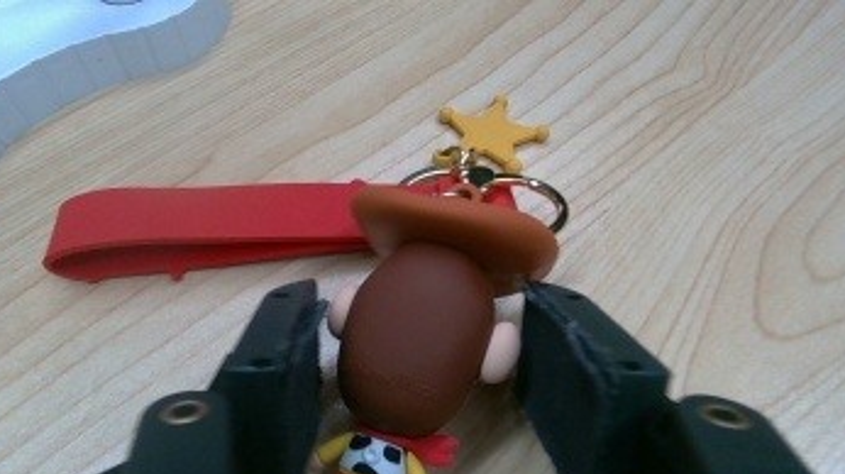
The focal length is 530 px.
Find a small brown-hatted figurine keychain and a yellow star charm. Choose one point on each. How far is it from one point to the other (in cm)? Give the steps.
Small brown-hatted figurine keychain: pixel (460, 247), depth ≈ 8.8 cm
Yellow star charm: pixel (492, 135), depth ≈ 14.5 cm
Difference in the image plane ≈ 4.0 cm
Depth difference = 14.5 - 8.8 = 5.7 cm
Distance = √(difference in the image plane² + depth difference²) = √(4.0² + 5.7²) = 7.0 cm
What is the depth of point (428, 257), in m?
0.085
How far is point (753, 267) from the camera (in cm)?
12.4
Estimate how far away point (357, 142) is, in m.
0.148
